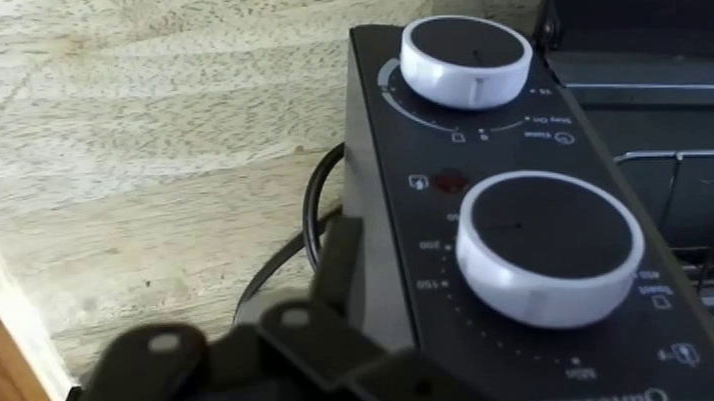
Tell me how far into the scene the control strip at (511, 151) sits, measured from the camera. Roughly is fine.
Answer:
The depth is 21 centimetres.
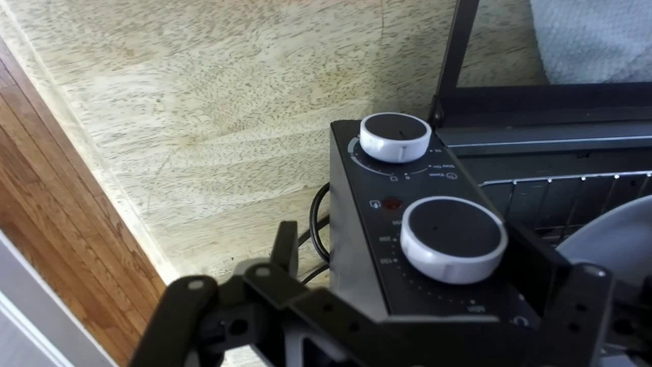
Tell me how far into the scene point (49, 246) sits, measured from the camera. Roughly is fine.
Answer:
The depth is 127 centimetres.
